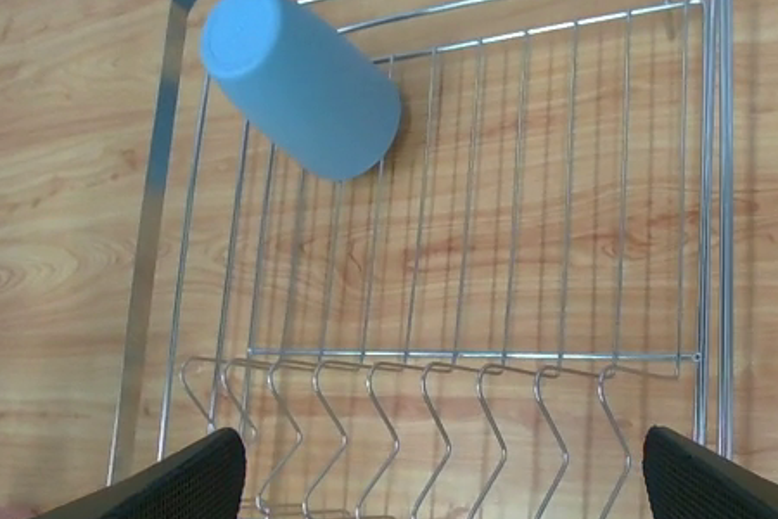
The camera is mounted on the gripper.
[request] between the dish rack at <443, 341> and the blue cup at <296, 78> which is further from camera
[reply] dish rack
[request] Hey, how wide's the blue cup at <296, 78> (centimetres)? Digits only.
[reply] 6.8
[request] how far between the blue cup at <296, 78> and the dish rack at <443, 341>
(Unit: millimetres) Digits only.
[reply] 167
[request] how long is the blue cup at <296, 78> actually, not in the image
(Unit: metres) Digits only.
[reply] 0.118
